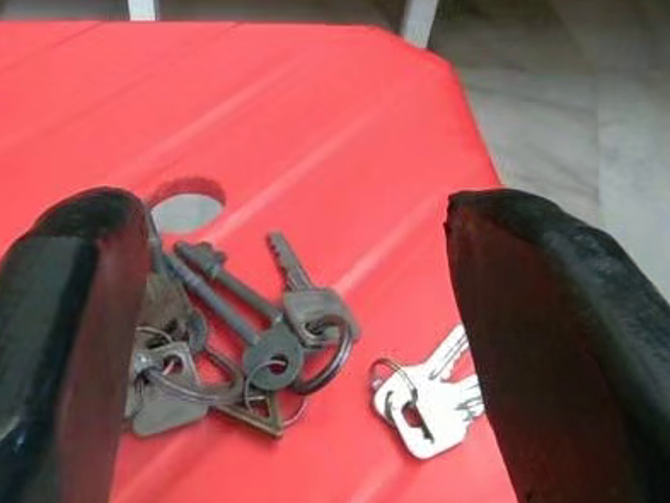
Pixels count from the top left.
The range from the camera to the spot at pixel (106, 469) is 7.6 centimetres.
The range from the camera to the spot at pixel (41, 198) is 25.6 centimetres.
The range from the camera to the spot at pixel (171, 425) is 19.2 centimetres.
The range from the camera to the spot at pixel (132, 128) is 28.9 centimetres.
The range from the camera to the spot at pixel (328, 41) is 34.8 centimetres.
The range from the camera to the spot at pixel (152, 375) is 19.9 centimetres.
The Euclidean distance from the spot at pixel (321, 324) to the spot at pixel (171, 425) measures 5.6 centimetres.
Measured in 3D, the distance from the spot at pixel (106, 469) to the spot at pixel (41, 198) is 20.5 centimetres.
